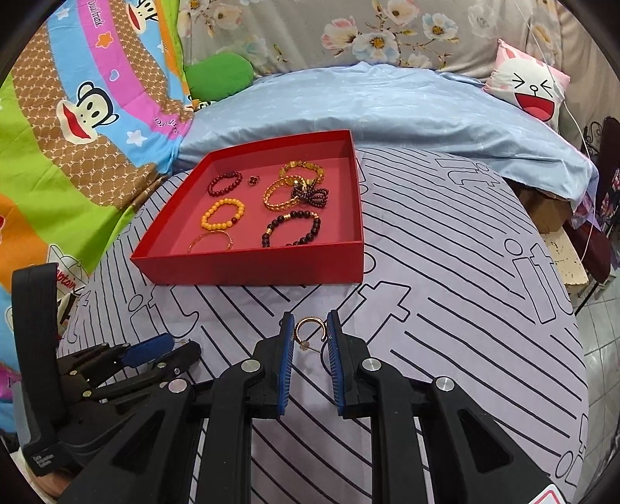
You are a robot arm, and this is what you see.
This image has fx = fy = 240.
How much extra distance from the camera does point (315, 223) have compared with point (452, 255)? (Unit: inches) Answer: 1.9 inches
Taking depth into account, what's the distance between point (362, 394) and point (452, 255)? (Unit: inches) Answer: 7.4 inches
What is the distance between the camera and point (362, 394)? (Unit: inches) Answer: 2.6 inches
